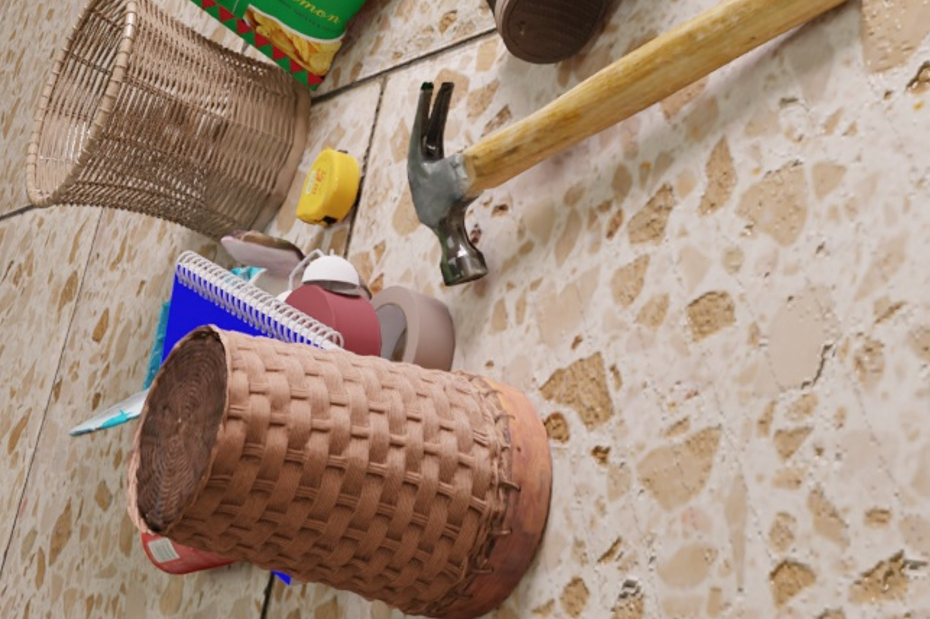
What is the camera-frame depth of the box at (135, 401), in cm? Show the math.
Opposite edges: (232, 267), (87, 434)
Real size across the view ~ 19.8 cm
Size in pixels = sqrt((232 - 87)**2 + (434 - 267)**2) = 221 px
Focal length ~ 1330 px
Distance = focal length * real size / size in pixels = 1330 * 19.8 / 221 = 119.2 cm
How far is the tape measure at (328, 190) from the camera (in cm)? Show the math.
Opposite edges: (342, 150), (320, 225)
Real size across the view ~ 6.5 cm
Size in pixels = sqrt((342 - 320)**2 + (225 - 150)**2) = 78 px
Distance = focal length * real size / size in pixels = 1330 * 6.5 / 78 = 110.8 cm
